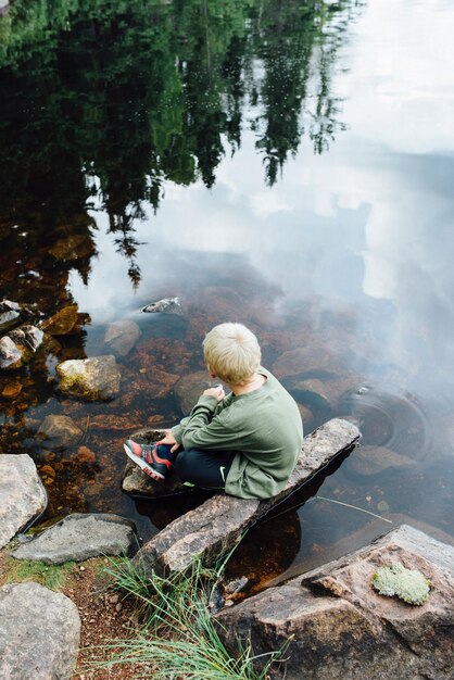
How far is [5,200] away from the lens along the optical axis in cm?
1039

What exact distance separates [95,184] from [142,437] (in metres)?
7.78

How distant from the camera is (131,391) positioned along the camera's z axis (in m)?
6.28

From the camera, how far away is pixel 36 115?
15.2 meters

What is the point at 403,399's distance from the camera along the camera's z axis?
601 centimetres

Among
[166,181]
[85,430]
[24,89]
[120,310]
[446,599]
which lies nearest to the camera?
[446,599]

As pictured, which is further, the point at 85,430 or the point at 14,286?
the point at 14,286

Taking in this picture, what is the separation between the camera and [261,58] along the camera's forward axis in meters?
22.4

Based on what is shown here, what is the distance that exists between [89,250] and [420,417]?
629 centimetres

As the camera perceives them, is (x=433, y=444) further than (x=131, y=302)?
No

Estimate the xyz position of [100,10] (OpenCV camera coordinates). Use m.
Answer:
(-8.36, -21.77, 33.69)

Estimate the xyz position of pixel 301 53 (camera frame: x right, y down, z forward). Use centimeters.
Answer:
(327, -1257, 2241)

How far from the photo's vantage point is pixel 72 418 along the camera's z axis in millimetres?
5836

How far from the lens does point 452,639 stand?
2.78m

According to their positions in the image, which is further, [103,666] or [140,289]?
[140,289]

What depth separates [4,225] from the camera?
374 inches

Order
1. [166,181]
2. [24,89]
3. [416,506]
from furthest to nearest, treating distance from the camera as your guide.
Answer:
[24,89]
[166,181]
[416,506]

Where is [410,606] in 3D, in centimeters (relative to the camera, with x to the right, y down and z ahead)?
(104, 151, 289)

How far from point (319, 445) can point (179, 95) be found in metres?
15.6

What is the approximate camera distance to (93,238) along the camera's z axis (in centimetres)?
952

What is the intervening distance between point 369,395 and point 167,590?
3.48 meters

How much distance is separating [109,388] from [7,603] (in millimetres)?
3119

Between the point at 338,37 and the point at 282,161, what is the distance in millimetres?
18048
